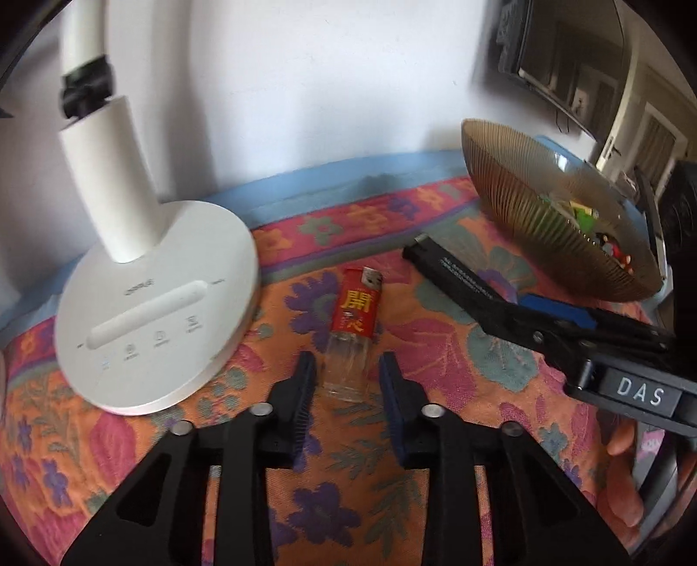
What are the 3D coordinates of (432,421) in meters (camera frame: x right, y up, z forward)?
(0.027, -0.040, 0.071)

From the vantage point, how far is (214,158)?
0.202m

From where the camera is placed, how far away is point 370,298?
5.62 inches

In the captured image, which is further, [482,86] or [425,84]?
[482,86]

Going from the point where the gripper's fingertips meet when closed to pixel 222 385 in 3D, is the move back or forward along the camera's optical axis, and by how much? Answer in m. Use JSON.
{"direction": "back", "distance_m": 0.018}

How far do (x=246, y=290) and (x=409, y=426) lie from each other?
0.100 meters

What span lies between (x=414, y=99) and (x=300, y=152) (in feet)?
0.533

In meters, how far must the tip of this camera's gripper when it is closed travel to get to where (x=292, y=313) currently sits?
0.038

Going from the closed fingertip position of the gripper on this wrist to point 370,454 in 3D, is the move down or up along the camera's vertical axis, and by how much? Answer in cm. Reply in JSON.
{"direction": "down", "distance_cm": 3.7}

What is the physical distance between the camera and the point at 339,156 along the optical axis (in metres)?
0.279

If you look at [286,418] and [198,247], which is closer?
[286,418]

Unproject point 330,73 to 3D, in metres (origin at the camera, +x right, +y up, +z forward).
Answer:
(-0.014, 0.209, 0.194)

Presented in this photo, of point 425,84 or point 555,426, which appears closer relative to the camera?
point 555,426

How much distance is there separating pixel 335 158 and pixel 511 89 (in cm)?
37.2

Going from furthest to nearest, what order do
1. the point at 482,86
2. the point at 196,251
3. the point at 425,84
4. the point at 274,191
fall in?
the point at 482,86, the point at 425,84, the point at 274,191, the point at 196,251

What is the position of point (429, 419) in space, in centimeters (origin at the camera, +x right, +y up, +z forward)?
(2.6, -3.9, 7.3)

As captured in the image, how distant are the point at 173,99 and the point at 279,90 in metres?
0.095

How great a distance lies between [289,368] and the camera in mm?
123

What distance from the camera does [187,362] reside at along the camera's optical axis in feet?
0.342

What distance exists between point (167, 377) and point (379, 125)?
31.6 cm

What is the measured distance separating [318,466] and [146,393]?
3.33 inches

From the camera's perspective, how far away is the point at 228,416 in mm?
104

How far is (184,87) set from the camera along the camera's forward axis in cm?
13.7

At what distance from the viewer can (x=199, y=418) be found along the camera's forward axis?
100mm

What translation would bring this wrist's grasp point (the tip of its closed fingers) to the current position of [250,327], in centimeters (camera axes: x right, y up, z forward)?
(-4.9, 1.6, 0.3)

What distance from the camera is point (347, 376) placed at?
12.3cm

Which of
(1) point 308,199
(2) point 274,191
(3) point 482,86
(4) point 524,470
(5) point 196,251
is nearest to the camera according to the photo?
(4) point 524,470
